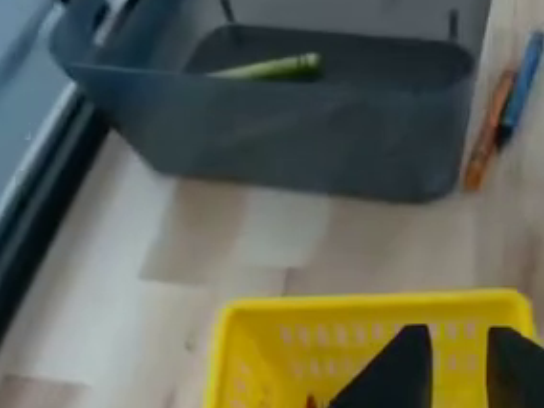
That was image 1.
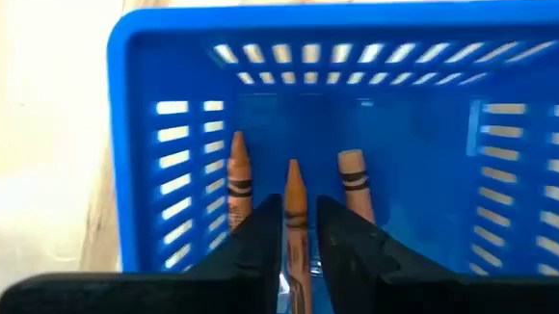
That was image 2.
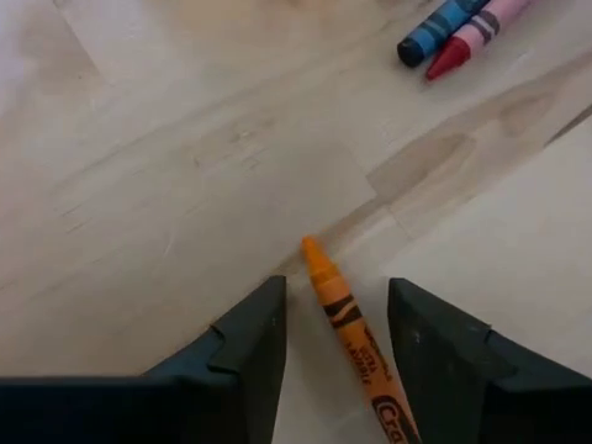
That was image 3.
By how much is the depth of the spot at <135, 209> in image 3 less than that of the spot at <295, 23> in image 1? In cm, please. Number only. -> 29.1
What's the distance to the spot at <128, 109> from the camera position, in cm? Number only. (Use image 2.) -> 6.5
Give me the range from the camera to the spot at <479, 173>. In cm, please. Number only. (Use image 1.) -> 30.8
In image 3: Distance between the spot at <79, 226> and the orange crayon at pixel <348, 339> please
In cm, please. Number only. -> 8.1
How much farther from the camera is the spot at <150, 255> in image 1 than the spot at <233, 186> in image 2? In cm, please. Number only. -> 21.5
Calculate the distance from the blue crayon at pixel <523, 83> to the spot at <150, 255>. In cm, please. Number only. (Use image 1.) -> 22.0
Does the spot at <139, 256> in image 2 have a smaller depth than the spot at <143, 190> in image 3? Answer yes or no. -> Yes.
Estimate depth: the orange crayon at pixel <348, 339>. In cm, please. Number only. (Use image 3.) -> 10.2
